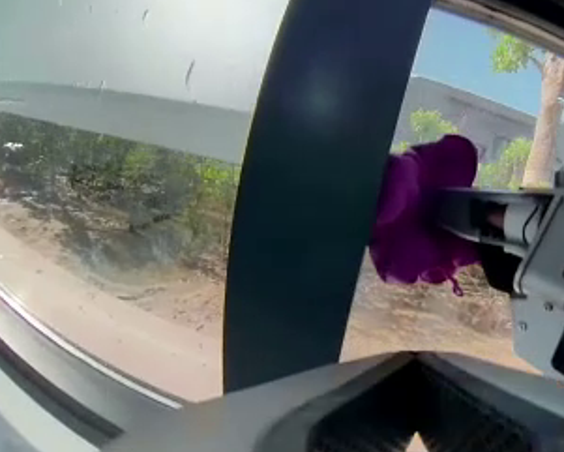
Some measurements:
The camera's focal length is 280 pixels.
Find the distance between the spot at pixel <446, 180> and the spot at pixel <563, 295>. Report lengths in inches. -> They're about 4.5 in apart.
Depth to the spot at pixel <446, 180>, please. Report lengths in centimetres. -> Roughly 17.6 cm.
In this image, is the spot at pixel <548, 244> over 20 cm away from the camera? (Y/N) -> N
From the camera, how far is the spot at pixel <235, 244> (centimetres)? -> Maybe 15.5 cm.
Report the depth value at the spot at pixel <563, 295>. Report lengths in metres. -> Its depth is about 0.084 m.
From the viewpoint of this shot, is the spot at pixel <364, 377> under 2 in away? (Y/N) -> N
